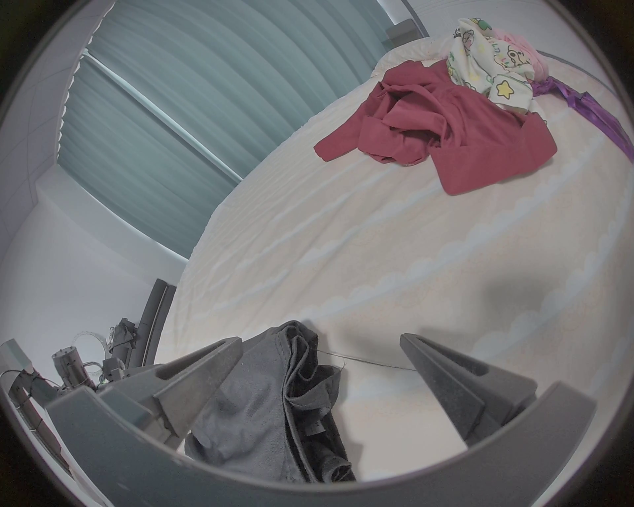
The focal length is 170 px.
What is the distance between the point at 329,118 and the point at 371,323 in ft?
2.562

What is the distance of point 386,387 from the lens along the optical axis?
0.324 feet

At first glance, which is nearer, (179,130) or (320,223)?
(320,223)

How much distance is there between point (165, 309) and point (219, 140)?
6.370 feet

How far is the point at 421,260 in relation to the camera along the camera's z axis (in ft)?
0.426

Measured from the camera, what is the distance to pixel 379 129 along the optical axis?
200mm

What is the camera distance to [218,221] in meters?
0.878

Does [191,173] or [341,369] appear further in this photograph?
[191,173]

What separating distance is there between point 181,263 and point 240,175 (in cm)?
156.9

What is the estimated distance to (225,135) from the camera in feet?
3.621

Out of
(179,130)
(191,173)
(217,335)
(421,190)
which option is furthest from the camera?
(191,173)

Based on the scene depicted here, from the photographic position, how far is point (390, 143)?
191 mm

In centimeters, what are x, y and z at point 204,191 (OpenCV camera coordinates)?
(-109.2, -60.8, 143.6)

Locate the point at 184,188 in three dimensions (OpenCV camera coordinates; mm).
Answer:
(-1300, -641, 1362)

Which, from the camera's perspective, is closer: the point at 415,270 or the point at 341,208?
the point at 415,270

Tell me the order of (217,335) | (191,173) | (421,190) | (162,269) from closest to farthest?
(421,190) → (217,335) → (191,173) → (162,269)

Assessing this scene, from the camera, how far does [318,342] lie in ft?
0.494

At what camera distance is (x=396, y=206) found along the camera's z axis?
173 millimetres

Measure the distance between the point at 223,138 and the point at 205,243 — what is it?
94.4 centimetres

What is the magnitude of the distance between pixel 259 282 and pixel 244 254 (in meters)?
0.126

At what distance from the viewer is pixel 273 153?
0.909 metres

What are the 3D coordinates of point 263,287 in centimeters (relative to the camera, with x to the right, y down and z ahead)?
(-8.1, 5.1, 25.3)

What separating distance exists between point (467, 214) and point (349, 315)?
0.140 meters
